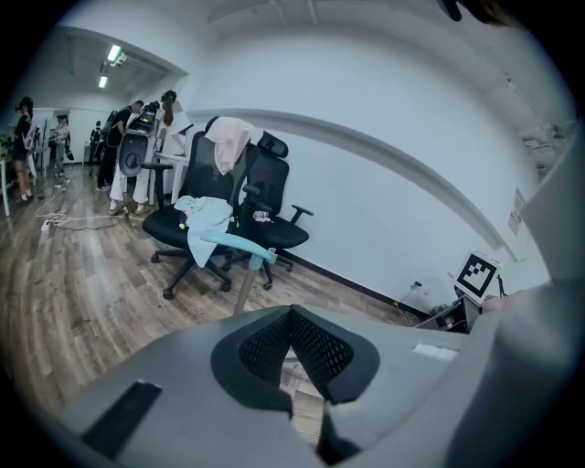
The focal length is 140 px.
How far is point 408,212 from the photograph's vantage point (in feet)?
3.766

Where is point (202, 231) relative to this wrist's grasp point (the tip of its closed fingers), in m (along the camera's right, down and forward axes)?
(-0.456, -0.070, 0.511)

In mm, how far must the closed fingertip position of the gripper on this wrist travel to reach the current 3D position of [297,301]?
1082

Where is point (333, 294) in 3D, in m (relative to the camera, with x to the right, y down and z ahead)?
(0.409, 0.600, 1.297)

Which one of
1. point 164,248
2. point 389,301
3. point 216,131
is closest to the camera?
point 216,131

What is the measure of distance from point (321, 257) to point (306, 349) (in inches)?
58.92

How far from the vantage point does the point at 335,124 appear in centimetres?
102.6

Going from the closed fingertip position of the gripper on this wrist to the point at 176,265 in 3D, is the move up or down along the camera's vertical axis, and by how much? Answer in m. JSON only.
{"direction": "down", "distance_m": 0.185}

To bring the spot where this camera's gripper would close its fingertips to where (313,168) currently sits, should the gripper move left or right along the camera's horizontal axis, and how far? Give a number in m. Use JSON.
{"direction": "right", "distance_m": 0.203}

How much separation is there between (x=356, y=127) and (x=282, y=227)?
111.4 cm

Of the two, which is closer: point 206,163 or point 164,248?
point 206,163

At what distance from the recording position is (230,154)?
86.1 cm

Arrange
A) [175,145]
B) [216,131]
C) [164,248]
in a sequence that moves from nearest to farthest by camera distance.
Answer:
[216,131], [164,248], [175,145]

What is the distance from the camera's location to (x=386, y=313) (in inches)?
48.99

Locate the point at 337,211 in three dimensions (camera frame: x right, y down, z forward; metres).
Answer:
(0.462, -0.240, 1.360)

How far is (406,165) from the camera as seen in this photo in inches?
41.07

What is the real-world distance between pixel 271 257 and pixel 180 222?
26.88 inches

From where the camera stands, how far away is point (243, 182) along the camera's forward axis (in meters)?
1.026

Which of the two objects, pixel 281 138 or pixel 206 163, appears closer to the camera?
pixel 206 163

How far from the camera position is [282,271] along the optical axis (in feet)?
4.531

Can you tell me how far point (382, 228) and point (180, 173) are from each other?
2.192 meters

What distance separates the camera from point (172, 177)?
78.97 inches

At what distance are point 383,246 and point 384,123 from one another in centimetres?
118.5

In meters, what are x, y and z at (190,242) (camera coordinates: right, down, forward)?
(-0.485, 0.036, 0.575)

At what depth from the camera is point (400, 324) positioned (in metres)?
1.108

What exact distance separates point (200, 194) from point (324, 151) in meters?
1.180

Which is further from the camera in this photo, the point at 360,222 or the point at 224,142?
the point at 360,222
